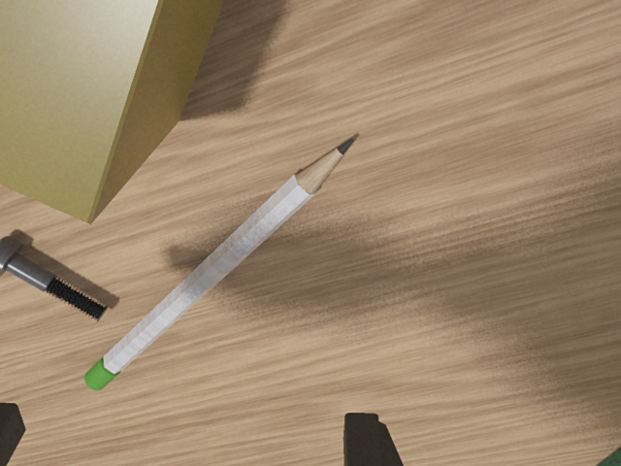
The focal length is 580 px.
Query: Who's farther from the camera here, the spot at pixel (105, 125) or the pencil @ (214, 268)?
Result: The pencil @ (214, 268).
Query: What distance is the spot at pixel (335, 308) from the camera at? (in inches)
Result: 6.7 in.
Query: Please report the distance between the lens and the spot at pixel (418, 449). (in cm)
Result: 19.6 cm.
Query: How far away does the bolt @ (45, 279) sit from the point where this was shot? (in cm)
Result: 16.4 cm.
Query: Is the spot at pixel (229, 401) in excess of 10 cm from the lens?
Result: Yes.
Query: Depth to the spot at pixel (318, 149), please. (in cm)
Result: 14.5 cm.
